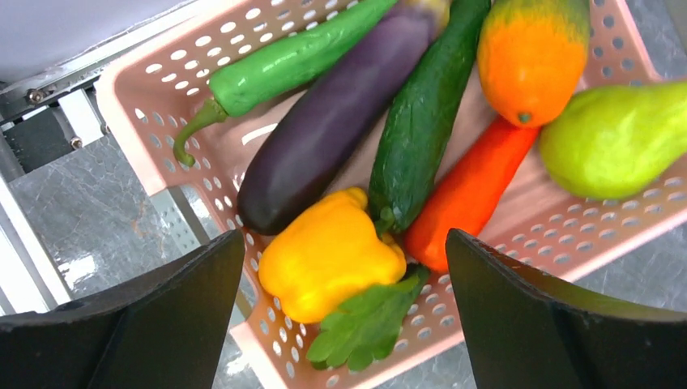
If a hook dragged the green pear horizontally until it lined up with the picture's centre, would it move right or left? Left
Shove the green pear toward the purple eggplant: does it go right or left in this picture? Left
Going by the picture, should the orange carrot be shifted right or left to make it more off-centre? Right
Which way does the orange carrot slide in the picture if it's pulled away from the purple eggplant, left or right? Right
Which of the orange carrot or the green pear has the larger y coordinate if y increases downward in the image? The orange carrot
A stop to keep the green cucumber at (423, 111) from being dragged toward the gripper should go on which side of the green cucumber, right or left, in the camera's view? Left
